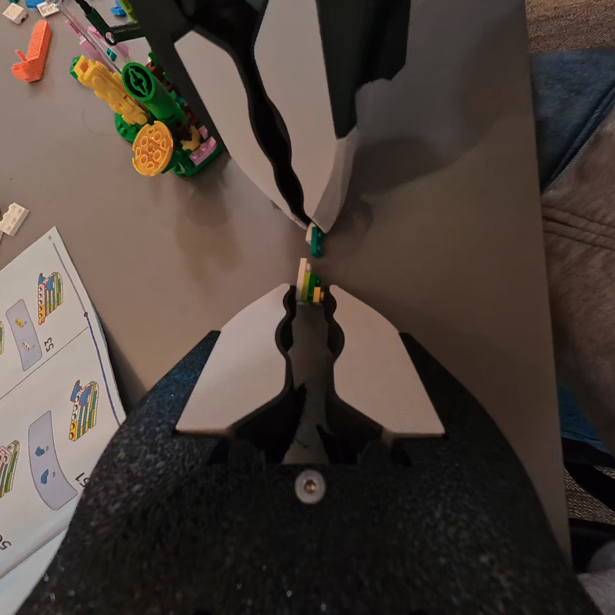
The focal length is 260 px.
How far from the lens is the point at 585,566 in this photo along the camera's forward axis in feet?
0.375

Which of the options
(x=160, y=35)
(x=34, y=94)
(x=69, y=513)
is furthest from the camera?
(x=34, y=94)

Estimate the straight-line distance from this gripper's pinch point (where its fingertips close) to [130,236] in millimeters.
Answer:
139

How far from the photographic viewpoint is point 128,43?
0.226 m

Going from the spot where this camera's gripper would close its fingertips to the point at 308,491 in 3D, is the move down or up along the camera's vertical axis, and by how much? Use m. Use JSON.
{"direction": "down", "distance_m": 0.047}

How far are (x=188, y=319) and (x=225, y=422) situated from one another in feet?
0.371

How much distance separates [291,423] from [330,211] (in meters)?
0.112

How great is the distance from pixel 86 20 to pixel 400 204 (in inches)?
13.96

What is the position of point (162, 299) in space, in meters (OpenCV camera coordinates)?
(-0.094, -0.005, 0.168)

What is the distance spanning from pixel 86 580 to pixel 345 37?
13.3cm

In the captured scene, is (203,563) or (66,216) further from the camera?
(66,216)

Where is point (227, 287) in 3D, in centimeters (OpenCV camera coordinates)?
(-5.0, -1.3, 16.1)

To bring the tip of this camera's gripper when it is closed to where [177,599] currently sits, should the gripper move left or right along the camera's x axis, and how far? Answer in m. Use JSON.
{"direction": "left", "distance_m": 0.019}

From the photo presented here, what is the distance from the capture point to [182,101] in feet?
0.547

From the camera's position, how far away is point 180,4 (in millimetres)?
91

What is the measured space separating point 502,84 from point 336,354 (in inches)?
7.40

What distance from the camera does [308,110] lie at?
3.74 inches

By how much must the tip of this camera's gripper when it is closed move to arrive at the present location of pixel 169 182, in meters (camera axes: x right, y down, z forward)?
(-0.101, -0.081, 0.043)

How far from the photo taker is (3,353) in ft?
0.604

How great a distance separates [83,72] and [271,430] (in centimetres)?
19.3

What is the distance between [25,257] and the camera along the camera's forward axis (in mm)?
199

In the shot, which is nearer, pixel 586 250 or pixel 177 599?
pixel 177 599

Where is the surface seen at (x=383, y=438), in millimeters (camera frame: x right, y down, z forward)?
(19, 32, 63)

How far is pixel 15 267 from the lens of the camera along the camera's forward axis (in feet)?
0.655

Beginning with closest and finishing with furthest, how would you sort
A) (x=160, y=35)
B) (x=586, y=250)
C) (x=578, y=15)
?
(x=160, y=35) < (x=586, y=250) < (x=578, y=15)

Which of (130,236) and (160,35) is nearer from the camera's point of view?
(160,35)

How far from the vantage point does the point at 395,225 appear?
0.148 meters
